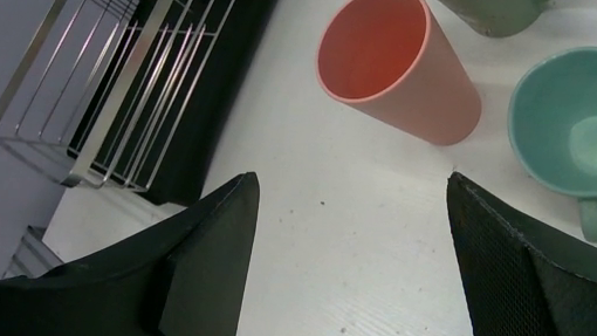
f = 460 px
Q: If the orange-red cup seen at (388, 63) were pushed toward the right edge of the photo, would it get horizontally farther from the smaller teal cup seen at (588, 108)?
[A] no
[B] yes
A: A
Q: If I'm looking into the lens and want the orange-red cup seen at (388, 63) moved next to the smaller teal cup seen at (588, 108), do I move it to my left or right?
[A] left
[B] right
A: A
